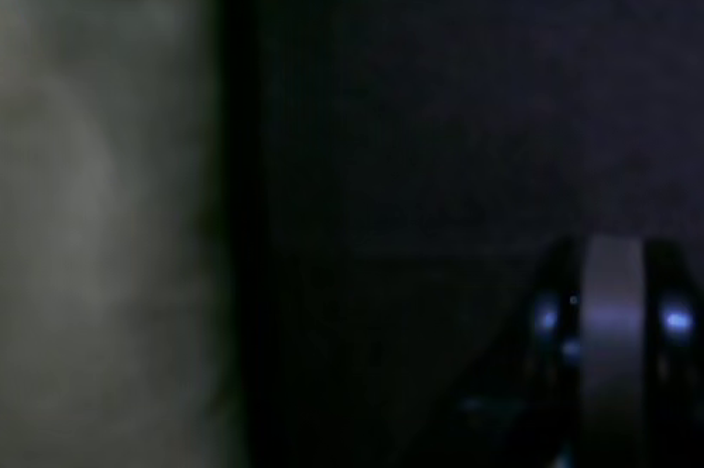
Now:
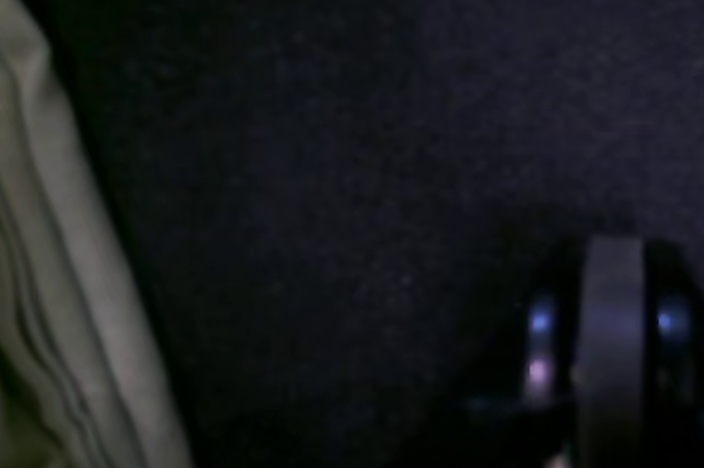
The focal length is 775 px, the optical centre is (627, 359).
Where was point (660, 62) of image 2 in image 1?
out of view
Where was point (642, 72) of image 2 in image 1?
out of view
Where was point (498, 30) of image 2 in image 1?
out of view
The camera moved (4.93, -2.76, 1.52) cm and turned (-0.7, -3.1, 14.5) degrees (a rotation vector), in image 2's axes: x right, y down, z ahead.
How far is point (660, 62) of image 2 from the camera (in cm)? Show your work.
In image 1: out of view, so can't triangulate
Depth by eye ≈ 11.0 cm
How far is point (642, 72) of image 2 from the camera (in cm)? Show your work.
In image 1: out of view, so can't triangulate
Depth by eye ≈ 11.0 cm
